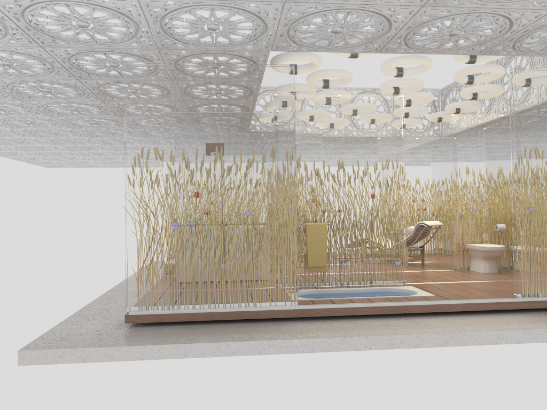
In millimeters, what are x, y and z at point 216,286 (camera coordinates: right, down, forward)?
(-600, 865, 4999)

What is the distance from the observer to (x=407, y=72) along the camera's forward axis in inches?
274

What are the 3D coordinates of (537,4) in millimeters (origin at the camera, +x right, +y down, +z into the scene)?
(2304, -1749, 4131)

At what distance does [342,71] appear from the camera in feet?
22.9

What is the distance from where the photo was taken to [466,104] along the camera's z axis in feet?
30.0

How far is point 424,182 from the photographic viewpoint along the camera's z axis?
10430 mm

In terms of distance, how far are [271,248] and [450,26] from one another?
2.84 m

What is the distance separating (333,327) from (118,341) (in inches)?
82.6

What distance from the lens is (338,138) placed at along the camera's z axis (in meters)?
6.43

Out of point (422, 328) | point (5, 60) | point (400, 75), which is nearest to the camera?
point (422, 328)

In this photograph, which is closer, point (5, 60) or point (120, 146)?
point (5, 60)

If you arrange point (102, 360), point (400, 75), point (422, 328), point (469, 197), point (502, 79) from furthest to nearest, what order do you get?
1. point (502, 79)
2. point (469, 197)
3. point (400, 75)
4. point (422, 328)
5. point (102, 360)

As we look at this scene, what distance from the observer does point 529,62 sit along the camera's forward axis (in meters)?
8.39

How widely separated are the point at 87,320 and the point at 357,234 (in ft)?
11.6

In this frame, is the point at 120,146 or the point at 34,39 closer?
the point at 34,39

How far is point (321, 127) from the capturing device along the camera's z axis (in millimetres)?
6408

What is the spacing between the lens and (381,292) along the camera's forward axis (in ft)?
20.1

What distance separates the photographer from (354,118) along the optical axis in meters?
6.45

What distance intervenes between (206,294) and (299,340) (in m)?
1.16

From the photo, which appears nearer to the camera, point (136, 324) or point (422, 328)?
point (422, 328)

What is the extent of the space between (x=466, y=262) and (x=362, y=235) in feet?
8.29

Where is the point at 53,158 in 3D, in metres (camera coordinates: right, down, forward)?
(-6.94, -1.47, 14.92)

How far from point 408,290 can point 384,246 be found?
704 millimetres
